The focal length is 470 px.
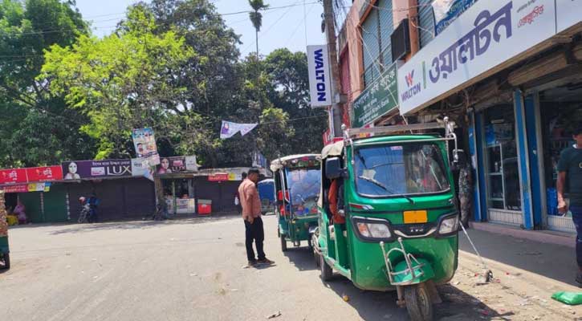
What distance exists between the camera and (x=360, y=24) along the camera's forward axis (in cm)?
1856

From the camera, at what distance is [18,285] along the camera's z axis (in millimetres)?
9289

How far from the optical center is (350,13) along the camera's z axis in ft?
65.8

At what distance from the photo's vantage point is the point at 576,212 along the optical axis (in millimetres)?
5789

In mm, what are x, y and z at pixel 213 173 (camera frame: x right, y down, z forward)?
(-4959, 843, 29828)

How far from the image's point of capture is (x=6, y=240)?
1141 cm

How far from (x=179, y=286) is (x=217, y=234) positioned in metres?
8.68

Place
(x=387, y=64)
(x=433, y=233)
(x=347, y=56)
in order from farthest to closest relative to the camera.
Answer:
1. (x=347, y=56)
2. (x=387, y=64)
3. (x=433, y=233)

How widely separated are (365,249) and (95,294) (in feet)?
16.2

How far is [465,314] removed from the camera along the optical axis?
5.50 meters

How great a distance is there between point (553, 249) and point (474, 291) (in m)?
2.63

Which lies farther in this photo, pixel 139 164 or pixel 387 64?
pixel 139 164

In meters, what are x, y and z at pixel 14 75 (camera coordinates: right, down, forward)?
(-20.05, -6.21, 34.00)

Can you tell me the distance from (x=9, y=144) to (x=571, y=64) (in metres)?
35.3

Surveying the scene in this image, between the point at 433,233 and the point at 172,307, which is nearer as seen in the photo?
the point at 433,233

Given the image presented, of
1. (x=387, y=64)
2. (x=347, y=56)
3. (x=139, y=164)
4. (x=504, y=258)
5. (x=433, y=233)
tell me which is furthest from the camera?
(x=139, y=164)

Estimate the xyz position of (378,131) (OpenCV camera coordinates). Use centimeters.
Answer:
(114, -38, 611)

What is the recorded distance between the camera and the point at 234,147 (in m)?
34.8

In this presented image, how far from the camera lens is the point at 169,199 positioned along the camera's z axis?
1192 inches

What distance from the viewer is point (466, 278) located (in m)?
7.23

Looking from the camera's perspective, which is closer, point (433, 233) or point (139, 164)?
point (433, 233)

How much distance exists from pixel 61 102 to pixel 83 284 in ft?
97.0

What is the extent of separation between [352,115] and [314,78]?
9.85 ft
